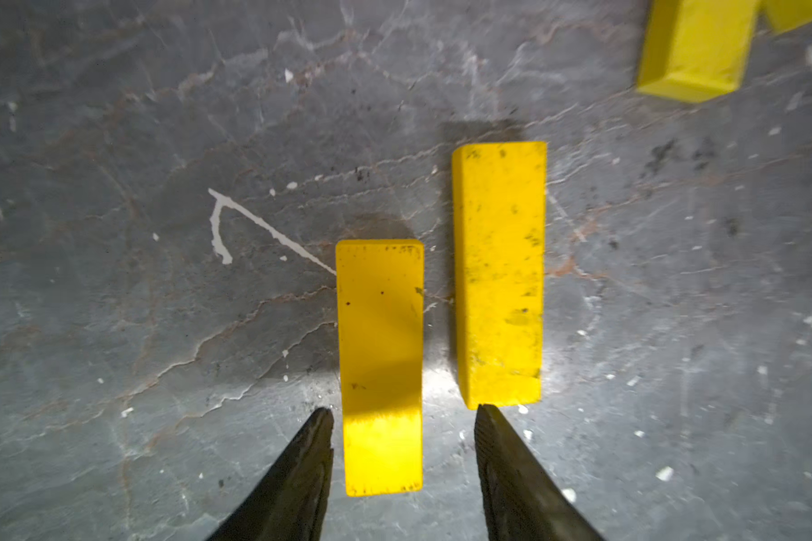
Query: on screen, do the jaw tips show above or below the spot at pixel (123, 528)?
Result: above
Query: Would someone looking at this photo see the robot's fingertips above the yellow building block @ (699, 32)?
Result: no
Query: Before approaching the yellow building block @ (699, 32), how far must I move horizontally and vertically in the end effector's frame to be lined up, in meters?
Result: 0.100m to the right; 0.106m up
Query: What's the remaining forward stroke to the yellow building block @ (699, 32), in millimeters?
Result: 61mm
